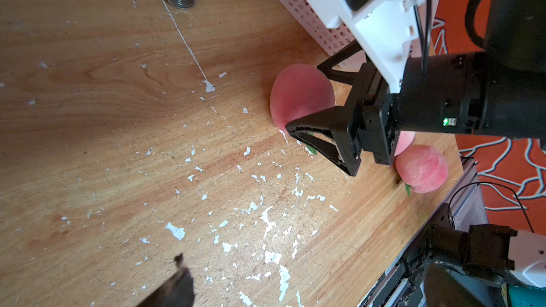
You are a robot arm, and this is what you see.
> What is the fingertip distance to the pink peach @ x=300, y=81? Round it.
18cm
